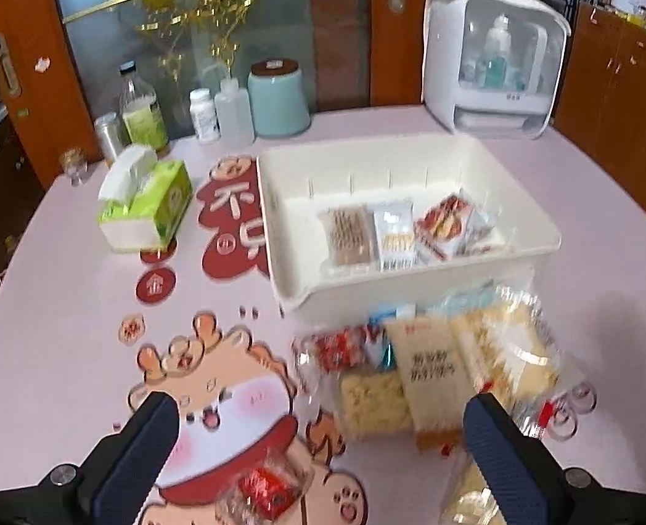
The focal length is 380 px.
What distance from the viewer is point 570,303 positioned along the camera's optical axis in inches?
15.92

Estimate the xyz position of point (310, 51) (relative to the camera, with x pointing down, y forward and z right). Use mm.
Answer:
(-441, 704, -23)

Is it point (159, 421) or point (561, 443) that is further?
point (561, 443)

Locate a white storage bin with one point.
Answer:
(505,252)

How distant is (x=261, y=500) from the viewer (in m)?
0.244

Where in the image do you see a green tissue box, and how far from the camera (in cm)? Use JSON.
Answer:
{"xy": [144, 203], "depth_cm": 45.4}

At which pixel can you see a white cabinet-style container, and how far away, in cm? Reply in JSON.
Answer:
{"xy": [495, 61], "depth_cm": 59.2}

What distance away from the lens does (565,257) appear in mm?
460

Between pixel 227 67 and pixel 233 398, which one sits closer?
pixel 233 398

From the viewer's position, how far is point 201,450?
0.993ft

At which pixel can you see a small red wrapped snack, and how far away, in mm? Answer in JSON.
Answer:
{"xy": [267, 493], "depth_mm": 248}

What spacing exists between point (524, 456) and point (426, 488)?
253 mm

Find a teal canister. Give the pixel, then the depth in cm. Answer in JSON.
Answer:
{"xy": [278, 98], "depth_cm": 62.7}

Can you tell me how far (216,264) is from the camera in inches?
18.28

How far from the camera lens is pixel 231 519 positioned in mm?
246

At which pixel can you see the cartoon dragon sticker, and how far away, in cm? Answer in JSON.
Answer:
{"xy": [221, 400], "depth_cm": 33.8}

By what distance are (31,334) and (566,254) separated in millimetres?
751

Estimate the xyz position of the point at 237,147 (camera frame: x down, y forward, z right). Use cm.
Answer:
(-21.5, 67.1, -15.8)

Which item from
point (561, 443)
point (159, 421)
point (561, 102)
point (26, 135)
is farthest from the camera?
point (561, 102)

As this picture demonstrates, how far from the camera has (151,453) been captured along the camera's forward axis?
0.085m

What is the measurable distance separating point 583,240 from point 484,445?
1.765ft

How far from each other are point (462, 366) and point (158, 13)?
29.70 inches

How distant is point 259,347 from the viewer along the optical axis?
38.0 centimetres
